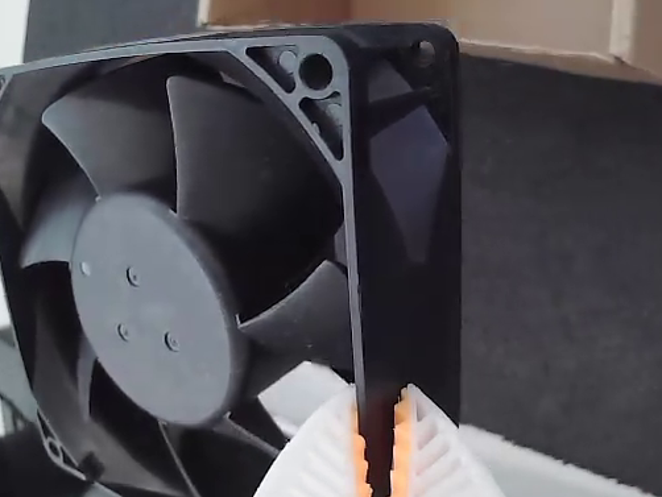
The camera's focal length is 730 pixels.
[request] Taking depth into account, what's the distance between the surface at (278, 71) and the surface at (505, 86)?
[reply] It's about 191 mm.
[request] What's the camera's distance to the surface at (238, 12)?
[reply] Depth: 280 mm.
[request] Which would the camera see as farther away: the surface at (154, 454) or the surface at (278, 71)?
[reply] It would be the surface at (154, 454).
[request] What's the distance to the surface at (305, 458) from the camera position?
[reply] Depth: 125 mm.
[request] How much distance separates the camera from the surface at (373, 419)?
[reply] 133 mm, roughly.
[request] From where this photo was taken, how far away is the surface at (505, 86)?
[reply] Looks like 293 mm.
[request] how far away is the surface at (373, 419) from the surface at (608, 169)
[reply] 181 mm
